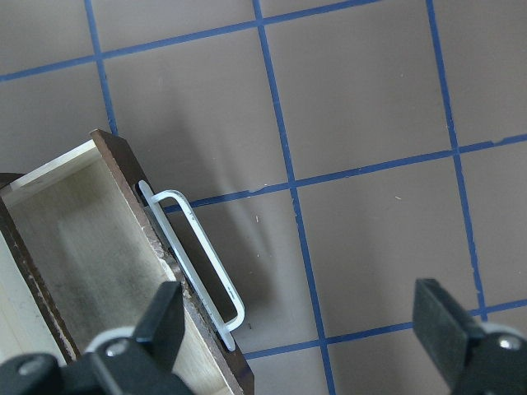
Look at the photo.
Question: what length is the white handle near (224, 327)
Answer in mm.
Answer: Probably 166 mm.

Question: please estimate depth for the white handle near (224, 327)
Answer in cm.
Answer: Maybe 40.8 cm.

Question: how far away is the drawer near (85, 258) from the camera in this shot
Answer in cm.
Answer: It's about 46.9 cm away.

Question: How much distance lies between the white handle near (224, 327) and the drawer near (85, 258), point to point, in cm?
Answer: I'd say 19.7 cm.

